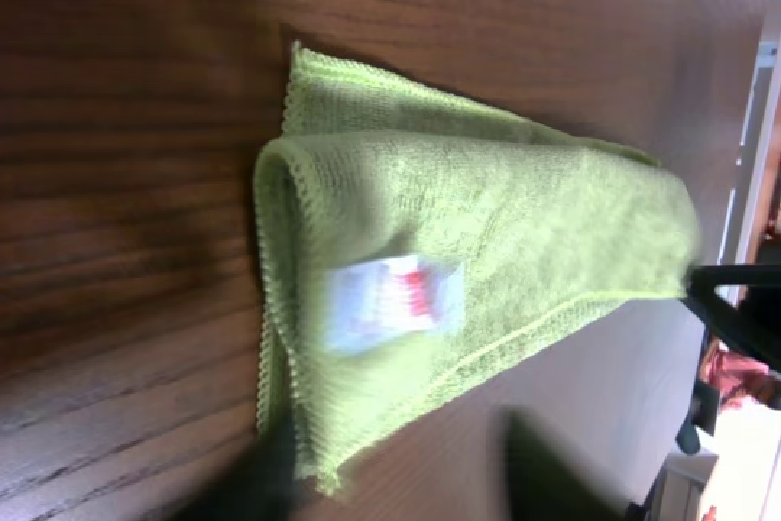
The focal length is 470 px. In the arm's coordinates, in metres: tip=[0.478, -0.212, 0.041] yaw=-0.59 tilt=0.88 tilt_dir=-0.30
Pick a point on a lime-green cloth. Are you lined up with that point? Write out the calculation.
Lime-green cloth: at (404, 171)
Going straight down, the gripper lands at: (252, 357)
Error right in the picture ≈ 0.037 m
Error up in the picture ≈ 0.049 m
Picture right, in the arm's axes = (cos(yaw), sin(yaw)) = (cos(-0.59), sin(-0.59)) = (0.831, -0.556)
Picture up, in the arm's axes = (-sin(yaw), cos(yaw)) = (0.556, 0.831)
Move = error right × picture right + error up × picture up = 0.037 × (0.831, -0.556) + 0.049 × (0.556, 0.831) = (0.058, 0.020) m
Goal = tip + move = (0.478, -0.212) + (0.058, 0.020) = (0.536, -0.192) m
Length of the move = √(0.058² + 0.020²) = 0.061 m
Lined up (within 0.02 m)? 0.061 ≥ 0.02, so no
